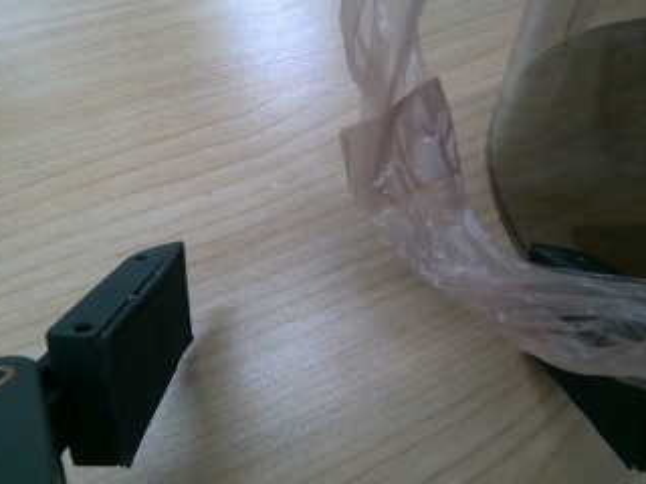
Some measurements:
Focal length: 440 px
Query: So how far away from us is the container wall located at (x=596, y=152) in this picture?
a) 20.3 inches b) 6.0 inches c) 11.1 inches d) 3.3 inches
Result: d) 3.3 inches
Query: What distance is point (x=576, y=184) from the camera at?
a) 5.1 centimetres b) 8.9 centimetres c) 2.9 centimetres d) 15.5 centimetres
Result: b) 8.9 centimetres
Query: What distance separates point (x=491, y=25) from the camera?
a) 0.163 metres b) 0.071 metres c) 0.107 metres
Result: a) 0.163 metres
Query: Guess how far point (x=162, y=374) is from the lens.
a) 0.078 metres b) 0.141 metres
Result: a) 0.078 metres
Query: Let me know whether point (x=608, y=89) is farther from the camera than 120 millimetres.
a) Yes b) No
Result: b) No
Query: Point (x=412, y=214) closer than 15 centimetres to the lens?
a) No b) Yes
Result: b) Yes
